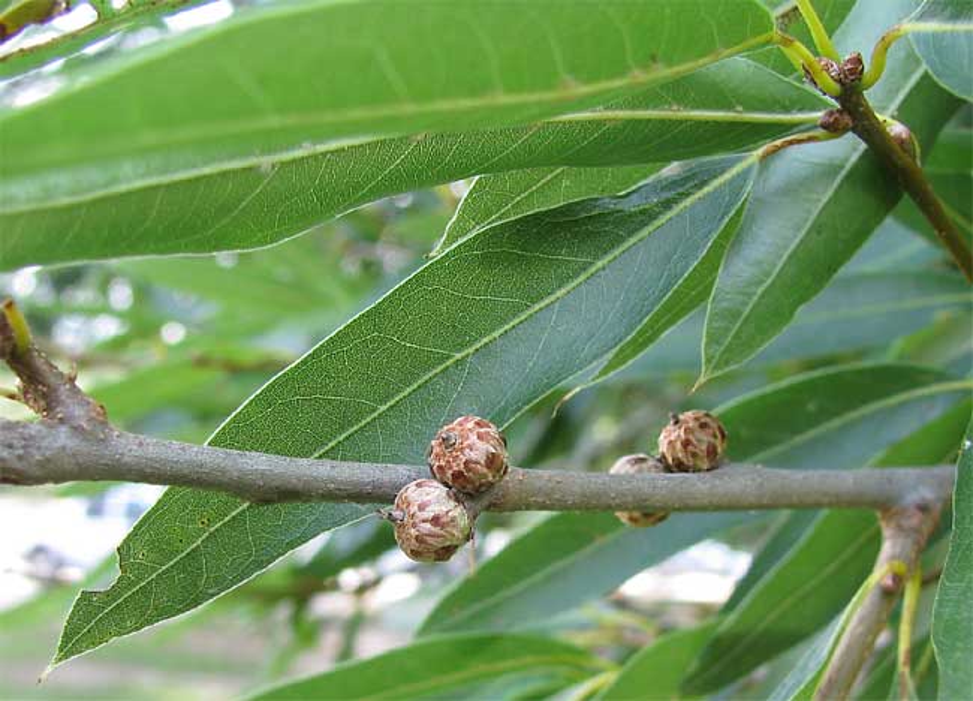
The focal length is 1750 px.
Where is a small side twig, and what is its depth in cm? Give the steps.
Position in the image: (904, 173)
Endpoints: (842, 86), (972, 280)
Apparent span = √((972 − 842)² + (280 − 86)²) = 234 px
Physical span ≈ 2.3 cm
Distance = focal length × physical span / apparent span = 1750 × 2.3 / 234 = 17.2 cm
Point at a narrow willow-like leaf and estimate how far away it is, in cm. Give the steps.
Position in the image: (421, 379)
Endpoints: (56, 661), (738, 158)
Apparent span = √((738 − 56)² + (661 − 158)²) = 847 px
Physical span ≈ 8.1 cm
Distance = focal length × physical span / apparent span = 1750 × 8.1 / 847 = 16.7 cm
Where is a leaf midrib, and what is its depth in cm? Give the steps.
Position in the image: (427, 376)
Endpoints: (56, 658), (744, 161)
Apparent span = √((744 − 56)² + (658 − 161)²) = 849 px
Physical span ≈ 8.4 cm
Distance = focal length × physical span / apparent span = 1750 × 8.4 / 849 = 17.3 cm
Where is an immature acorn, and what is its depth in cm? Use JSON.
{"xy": [430, 522], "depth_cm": 15.3}
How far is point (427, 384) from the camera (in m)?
0.168
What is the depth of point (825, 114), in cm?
16.4
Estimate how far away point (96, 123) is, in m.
0.111
